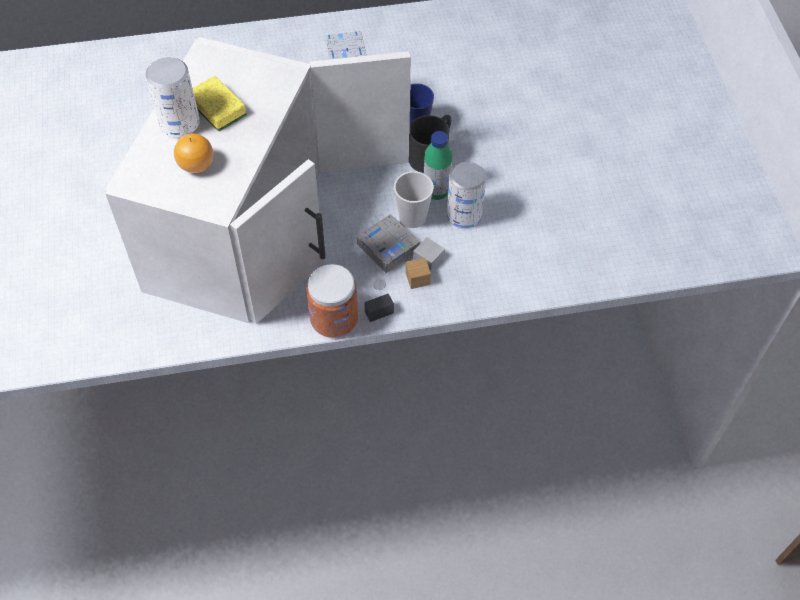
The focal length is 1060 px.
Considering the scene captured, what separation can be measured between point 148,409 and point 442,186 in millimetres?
1185

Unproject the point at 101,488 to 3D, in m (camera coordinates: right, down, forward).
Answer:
(-0.747, 0.472, 2.653)

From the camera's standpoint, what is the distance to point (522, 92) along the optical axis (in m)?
2.171

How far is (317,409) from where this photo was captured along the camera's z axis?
277.5 cm

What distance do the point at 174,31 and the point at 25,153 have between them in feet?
1.387

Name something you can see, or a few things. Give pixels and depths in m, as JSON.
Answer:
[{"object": "cube", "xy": [418, 273], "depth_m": 1.886}]

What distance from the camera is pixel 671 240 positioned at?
1.974 meters

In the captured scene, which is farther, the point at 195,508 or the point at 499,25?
the point at 195,508

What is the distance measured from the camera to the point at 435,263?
1933mm

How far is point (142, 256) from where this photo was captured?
1.792 metres

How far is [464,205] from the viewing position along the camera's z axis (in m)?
1.921

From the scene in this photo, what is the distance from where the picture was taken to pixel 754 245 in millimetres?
1969

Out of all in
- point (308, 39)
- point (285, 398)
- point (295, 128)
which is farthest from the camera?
point (285, 398)

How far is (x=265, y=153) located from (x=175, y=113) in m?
0.154

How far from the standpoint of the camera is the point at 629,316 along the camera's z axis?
2.935 meters

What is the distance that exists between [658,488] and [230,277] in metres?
1.397

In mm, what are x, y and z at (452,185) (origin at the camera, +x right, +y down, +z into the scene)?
(94, -205, 1897)

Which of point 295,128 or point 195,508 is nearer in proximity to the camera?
point 295,128
